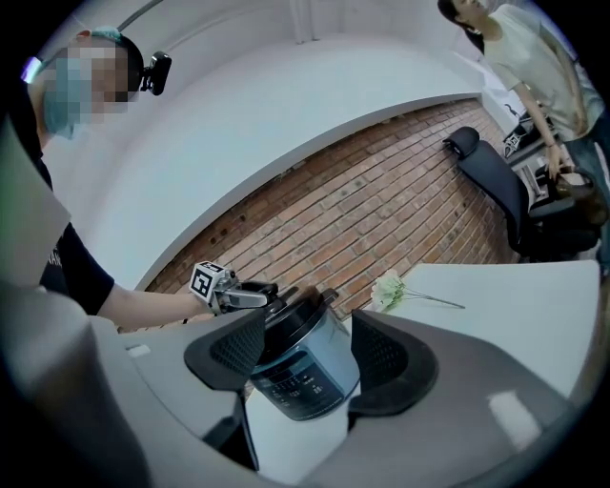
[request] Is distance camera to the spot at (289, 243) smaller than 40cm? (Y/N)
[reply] N
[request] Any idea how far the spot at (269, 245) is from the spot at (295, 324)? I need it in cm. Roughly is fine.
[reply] 44
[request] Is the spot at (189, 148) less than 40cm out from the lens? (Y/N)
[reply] N
